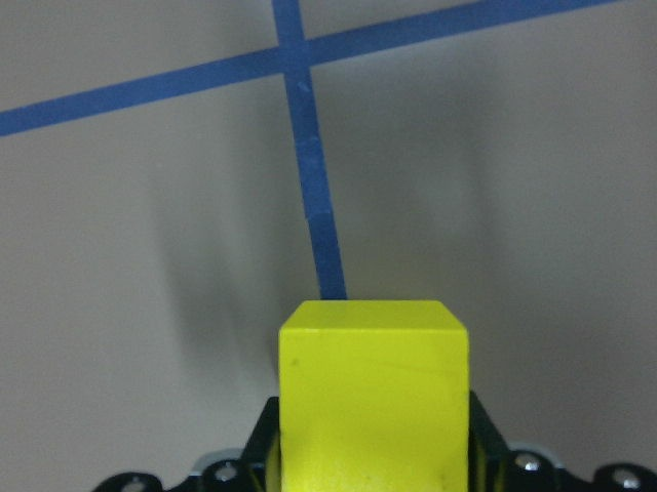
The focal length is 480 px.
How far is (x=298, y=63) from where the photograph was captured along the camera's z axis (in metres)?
0.174

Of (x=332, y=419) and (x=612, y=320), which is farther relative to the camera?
(x=612, y=320)

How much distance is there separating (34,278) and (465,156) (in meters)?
0.175

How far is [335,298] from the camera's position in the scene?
17.6 centimetres

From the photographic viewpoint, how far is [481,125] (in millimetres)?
167

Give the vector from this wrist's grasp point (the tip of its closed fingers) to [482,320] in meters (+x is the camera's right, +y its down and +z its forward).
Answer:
(0.042, -0.032, 0.010)

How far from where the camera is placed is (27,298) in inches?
7.58

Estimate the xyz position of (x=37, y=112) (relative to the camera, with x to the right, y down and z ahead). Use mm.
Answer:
(-117, -54, 188)

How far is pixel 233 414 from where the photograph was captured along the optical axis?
0.183m

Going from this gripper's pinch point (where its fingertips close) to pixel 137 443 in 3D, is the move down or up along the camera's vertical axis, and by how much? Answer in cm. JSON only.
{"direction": "down", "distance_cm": 2.0}

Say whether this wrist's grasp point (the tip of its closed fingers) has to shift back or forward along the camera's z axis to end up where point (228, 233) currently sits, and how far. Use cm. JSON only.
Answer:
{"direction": "forward", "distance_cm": 2.0}

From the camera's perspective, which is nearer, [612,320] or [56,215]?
[612,320]

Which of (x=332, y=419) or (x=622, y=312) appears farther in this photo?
(x=622, y=312)

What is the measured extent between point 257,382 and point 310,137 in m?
0.094

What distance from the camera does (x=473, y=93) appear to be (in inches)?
6.58

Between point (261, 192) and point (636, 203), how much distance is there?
13.1 centimetres

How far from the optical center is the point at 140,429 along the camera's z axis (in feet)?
0.618

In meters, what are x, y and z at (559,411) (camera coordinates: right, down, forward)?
(0.081, 0.058, 0.167)

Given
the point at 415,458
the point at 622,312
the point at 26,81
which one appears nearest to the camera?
the point at 415,458

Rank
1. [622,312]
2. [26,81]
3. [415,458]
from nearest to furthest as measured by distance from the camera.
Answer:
[415,458] → [622,312] → [26,81]

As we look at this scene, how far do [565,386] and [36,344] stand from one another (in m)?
0.204

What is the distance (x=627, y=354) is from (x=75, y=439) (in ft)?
0.695

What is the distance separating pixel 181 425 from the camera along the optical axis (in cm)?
18.6

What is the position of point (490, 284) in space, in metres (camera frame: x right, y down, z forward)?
(0.056, 0.013, 0.169)

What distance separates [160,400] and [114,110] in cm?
11.5

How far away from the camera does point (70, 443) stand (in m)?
0.192

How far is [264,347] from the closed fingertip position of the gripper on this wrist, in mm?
47
